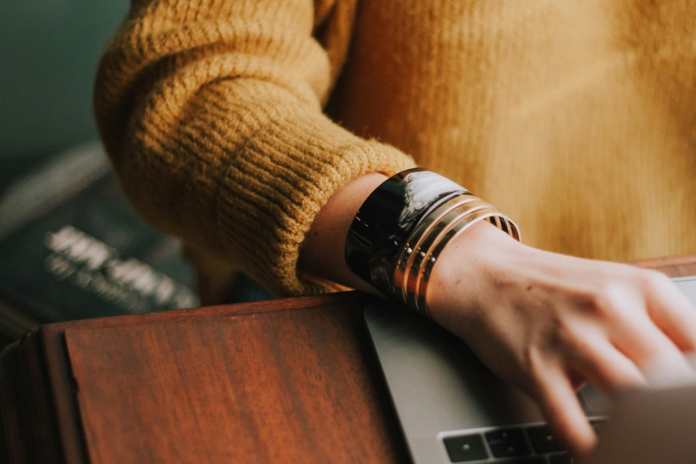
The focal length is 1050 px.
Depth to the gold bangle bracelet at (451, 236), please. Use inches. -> 18.4 in
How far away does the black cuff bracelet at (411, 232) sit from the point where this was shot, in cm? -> 46.4 cm
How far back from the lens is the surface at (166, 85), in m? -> 0.538 m
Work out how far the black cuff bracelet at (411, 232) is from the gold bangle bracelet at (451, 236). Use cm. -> 1.8 cm
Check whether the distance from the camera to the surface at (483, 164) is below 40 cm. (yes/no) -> No
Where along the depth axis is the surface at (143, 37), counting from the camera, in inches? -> 21.7 in
